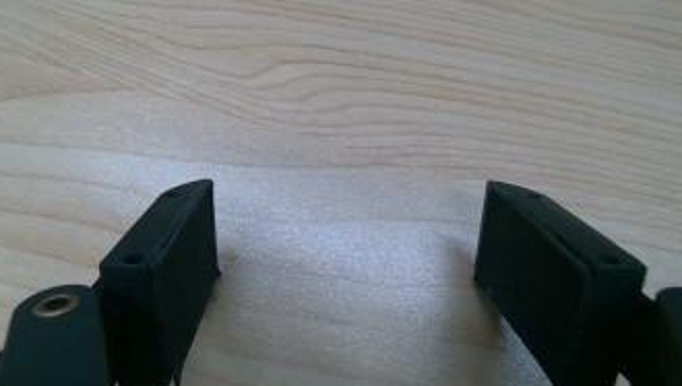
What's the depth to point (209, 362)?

about 94 mm

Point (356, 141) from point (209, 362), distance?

about 67 mm

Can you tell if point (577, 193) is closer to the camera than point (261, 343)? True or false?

false

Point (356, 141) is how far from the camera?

about 125 mm

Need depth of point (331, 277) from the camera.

about 105 mm

